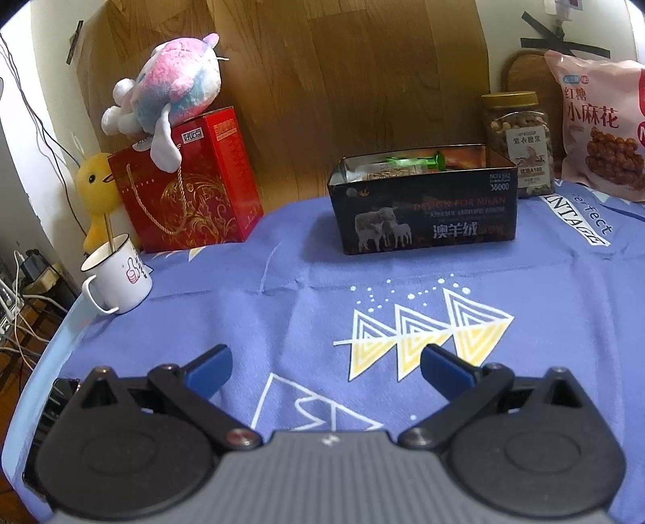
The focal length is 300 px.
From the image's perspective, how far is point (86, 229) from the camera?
21.75 inches

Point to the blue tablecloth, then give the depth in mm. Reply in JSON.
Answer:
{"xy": [363, 290], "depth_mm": 274}

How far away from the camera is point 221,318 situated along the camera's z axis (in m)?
0.285

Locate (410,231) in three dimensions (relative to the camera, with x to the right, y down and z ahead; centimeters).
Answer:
(8.3, -4.7, 30.3)

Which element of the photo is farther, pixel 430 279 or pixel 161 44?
pixel 161 44

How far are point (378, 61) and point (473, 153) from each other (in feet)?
0.641

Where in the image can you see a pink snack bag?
(601, 129)

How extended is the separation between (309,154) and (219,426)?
1.527 ft

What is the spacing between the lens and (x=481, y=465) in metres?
0.045

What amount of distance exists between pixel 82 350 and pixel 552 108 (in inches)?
31.66

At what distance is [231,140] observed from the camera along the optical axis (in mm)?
390

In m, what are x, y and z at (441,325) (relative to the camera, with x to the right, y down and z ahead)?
(0.087, 0.039, 0.224)

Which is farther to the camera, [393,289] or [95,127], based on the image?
[95,127]

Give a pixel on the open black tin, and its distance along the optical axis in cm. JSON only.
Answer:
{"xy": [427, 210], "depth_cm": 28.6}

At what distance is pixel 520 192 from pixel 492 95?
146 mm

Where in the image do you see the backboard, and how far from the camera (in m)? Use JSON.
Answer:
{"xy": [343, 81], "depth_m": 0.382}

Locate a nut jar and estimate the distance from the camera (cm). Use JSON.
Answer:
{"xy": [518, 141], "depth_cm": 31.7}

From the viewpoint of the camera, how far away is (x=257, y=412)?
194mm

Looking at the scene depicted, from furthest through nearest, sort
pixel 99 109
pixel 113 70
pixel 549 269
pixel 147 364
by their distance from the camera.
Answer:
pixel 99 109
pixel 113 70
pixel 147 364
pixel 549 269

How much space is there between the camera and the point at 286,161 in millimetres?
474

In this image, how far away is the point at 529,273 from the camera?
0.778 ft

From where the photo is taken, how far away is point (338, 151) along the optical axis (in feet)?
1.499
